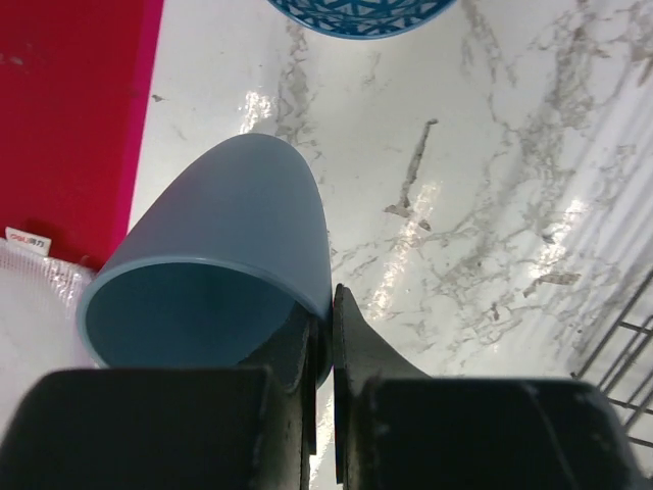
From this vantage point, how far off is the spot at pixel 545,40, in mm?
219

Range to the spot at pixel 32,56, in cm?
21.9

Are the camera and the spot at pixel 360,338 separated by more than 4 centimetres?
yes

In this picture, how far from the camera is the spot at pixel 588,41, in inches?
8.6

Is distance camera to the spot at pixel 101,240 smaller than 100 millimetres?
no

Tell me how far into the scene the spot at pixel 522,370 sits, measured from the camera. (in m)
0.306

